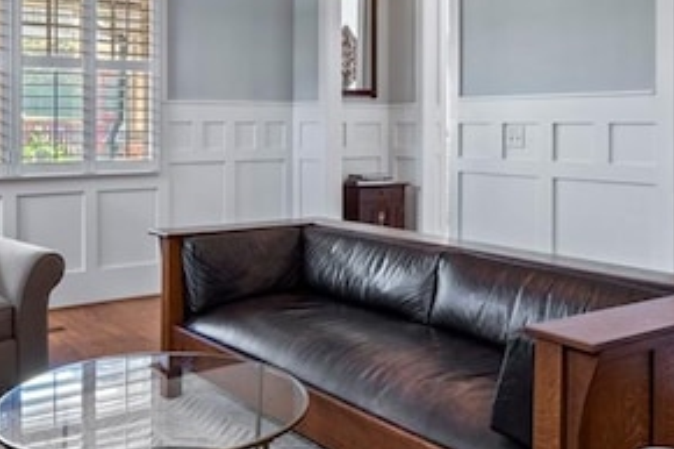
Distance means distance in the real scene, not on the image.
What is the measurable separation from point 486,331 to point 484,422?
0.64 m

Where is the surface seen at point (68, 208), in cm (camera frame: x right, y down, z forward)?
(-168, -10, 494)

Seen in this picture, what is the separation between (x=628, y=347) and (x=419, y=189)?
16.2 ft

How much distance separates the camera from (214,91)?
18.2 ft

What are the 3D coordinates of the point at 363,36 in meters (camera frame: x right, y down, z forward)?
(0.22, -1.58, 6.71)

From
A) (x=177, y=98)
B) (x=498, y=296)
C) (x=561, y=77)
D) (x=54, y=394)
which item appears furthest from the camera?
(x=177, y=98)

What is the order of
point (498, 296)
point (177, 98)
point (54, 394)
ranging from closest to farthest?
point (54, 394) → point (498, 296) → point (177, 98)

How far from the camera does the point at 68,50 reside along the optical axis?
15.8 ft

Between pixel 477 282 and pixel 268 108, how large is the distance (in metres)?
3.30

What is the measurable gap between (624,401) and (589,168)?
7.24ft

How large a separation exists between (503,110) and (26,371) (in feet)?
8.96

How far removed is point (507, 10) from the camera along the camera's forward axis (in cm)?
437

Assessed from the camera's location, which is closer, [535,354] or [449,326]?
[535,354]

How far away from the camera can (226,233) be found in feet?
11.4

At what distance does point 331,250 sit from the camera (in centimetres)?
352

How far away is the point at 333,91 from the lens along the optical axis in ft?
18.6

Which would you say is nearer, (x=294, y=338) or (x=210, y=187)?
(x=294, y=338)

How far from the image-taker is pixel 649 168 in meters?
3.81

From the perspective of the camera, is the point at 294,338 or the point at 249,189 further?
the point at 249,189

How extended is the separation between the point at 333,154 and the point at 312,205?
41cm

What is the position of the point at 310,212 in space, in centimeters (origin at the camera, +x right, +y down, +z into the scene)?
(-20, -9, 590)

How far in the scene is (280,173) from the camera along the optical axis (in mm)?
5960

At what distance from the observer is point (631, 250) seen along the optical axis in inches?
155
